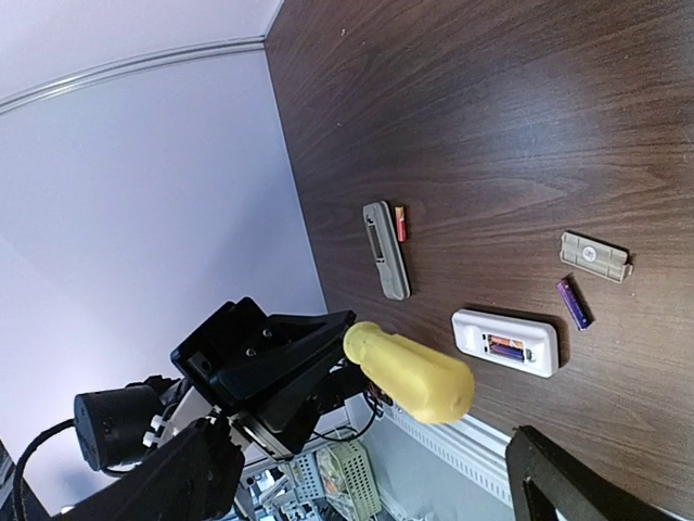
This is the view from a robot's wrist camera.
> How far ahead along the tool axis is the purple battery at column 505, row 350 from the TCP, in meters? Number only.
0.195
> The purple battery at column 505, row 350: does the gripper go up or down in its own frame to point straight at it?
down
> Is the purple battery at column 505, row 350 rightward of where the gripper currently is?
Yes
